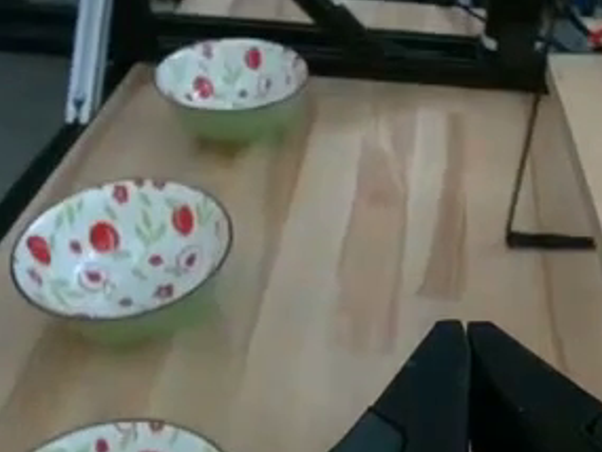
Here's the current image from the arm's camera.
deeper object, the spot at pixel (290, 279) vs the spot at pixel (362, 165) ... the spot at pixel (362, 165)
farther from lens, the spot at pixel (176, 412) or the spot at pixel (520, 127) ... the spot at pixel (520, 127)
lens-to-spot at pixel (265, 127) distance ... 0.552 metres
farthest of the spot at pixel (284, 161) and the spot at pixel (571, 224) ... the spot at pixel (284, 161)
